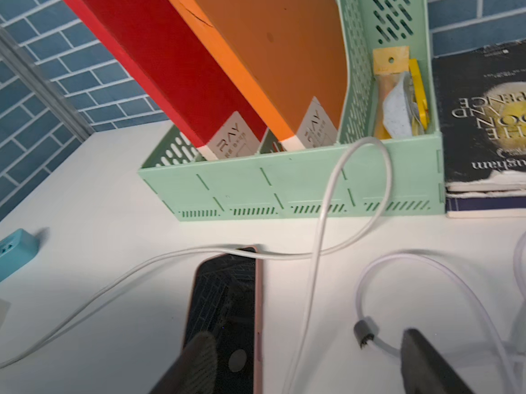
I'm aiming for the phone at 224,312: left or right from here? Answer: Left, that's it.
If the end effector travels 6cm straight along where it's pointed, does it stop short of the phone at 224,312? Return a boolean. Answer: true
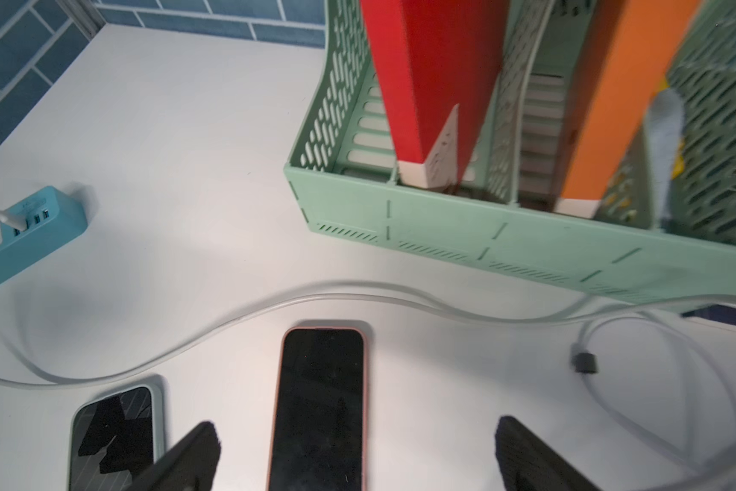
I'm aiming for the phone at 321,426: left or right from here? Answer: Left, that's it.
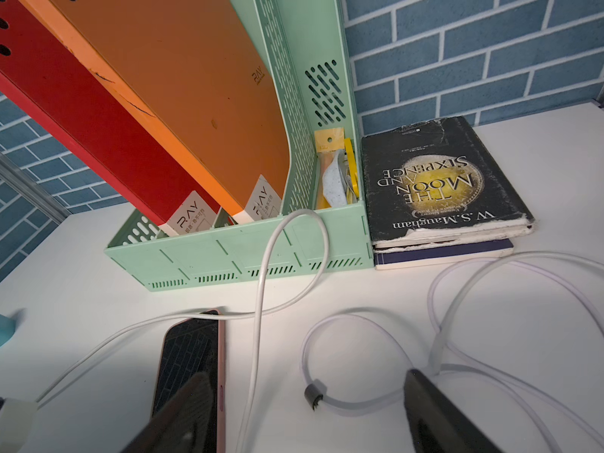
I'm aiming for the phone: left or right from here? Answer: Left, that's it.
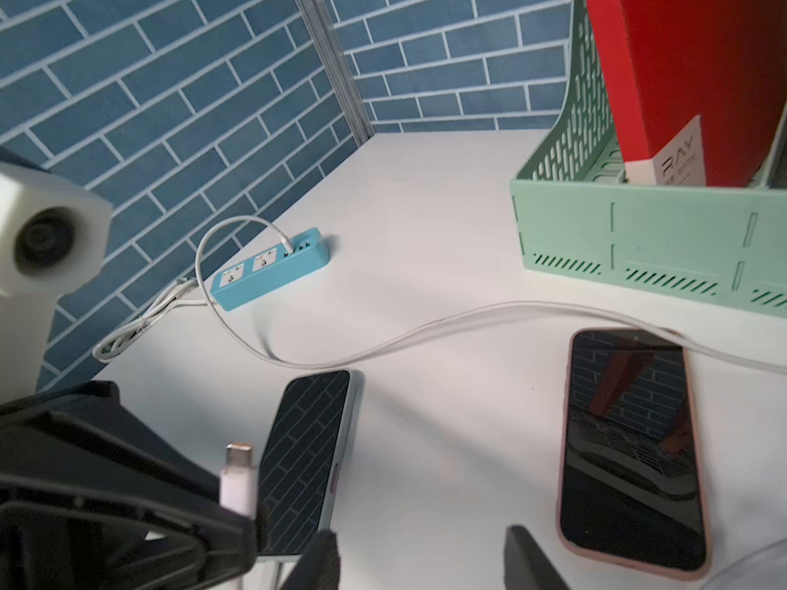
I'm aiming for the phone at 633,516: left or right from here? Answer: Right, that's it.
